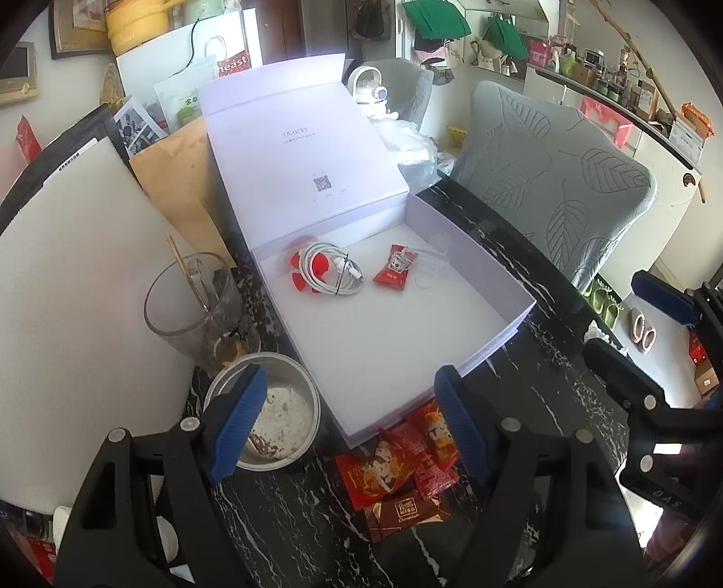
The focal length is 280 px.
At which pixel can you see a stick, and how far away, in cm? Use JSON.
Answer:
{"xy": [180, 262], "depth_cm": 21.8}

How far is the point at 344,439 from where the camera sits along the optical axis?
8.70 inches

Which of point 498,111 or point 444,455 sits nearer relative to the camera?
point 444,455

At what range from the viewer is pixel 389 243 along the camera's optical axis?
370 millimetres

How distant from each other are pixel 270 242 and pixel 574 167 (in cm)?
54.7

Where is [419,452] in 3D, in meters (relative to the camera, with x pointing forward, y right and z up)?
(0.201, 0.057, -0.136)

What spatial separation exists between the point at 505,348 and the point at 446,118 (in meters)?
2.38

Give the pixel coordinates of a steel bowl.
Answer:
(270,407)

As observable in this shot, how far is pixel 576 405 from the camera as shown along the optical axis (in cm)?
21.3

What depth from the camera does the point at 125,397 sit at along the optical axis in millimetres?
168

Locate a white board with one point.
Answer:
(68,271)

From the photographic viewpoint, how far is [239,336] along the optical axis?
0.22 meters

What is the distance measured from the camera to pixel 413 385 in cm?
25.1

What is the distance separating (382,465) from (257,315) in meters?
0.21

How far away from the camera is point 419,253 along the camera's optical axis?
0.35 meters

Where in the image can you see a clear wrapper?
(429, 265)

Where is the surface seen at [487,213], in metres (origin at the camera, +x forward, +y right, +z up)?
(0.418, 0.229, 0.132)

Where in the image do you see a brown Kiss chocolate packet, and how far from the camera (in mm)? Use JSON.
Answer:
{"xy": [404, 516], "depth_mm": 166}

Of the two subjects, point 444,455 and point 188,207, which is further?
point 188,207

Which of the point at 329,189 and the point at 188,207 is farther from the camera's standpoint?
the point at 329,189

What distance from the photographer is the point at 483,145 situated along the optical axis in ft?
1.64

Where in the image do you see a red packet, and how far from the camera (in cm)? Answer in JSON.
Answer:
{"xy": [394, 271], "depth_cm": 32.6}

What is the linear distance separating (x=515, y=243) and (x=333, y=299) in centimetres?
29.2
